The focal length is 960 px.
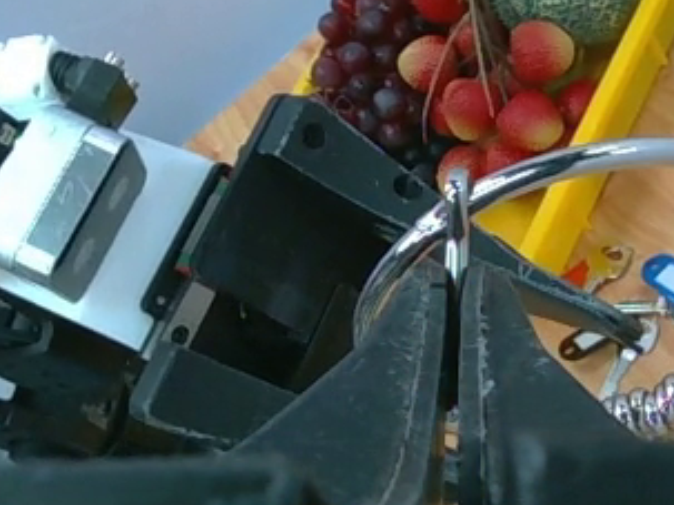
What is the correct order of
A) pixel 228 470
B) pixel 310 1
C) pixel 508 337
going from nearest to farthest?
pixel 228 470 → pixel 508 337 → pixel 310 1

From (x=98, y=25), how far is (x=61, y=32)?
30mm

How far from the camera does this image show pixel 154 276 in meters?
0.279

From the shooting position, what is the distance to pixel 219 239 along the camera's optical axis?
0.890 ft

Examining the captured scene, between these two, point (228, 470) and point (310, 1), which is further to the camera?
point (310, 1)

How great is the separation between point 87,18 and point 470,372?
0.746 m

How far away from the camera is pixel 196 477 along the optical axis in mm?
36

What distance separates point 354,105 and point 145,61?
0.277 meters

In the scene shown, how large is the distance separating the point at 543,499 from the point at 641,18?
1.843 ft

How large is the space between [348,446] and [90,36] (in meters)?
0.766

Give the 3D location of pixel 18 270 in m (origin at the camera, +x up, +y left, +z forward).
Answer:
(-0.004, 0.077, 0.247)

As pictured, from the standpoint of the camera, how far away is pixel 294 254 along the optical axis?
0.284 metres

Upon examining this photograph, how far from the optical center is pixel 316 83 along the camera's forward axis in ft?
2.064

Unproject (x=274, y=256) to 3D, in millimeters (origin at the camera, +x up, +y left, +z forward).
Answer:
(-1, 17, 281)

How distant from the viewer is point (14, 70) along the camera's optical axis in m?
0.247

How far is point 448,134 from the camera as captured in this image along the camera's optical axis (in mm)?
618

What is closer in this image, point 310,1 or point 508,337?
point 508,337

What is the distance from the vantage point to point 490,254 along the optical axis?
291mm

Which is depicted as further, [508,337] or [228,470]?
[508,337]

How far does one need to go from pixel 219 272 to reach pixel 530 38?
0.352 metres

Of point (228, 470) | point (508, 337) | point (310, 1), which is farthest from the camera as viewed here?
point (310, 1)

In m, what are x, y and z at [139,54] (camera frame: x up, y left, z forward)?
(0.169, 0.165, 0.822)

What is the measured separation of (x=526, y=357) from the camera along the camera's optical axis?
10.2 centimetres
